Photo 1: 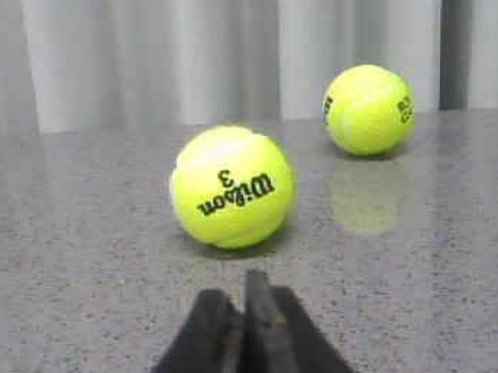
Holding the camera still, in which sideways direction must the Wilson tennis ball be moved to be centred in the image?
left

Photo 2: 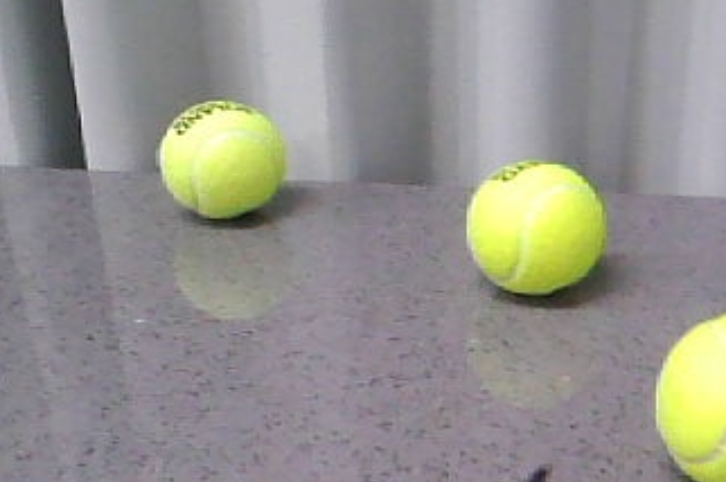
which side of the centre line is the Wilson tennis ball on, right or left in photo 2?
left

